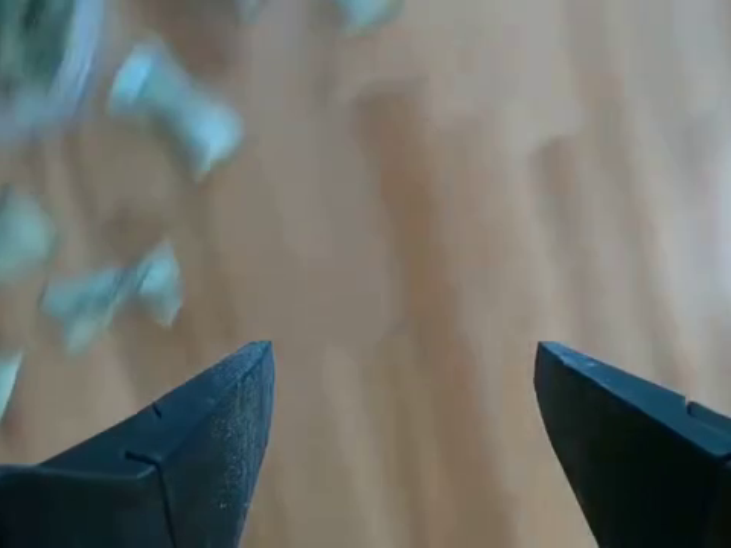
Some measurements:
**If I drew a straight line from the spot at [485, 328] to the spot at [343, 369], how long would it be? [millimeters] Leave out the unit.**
78

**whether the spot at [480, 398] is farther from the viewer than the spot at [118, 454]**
yes

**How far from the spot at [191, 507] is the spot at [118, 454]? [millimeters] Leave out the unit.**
13

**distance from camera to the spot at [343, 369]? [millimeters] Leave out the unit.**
244

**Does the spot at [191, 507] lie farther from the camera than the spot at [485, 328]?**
no

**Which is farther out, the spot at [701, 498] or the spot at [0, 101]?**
spot at [0, 101]

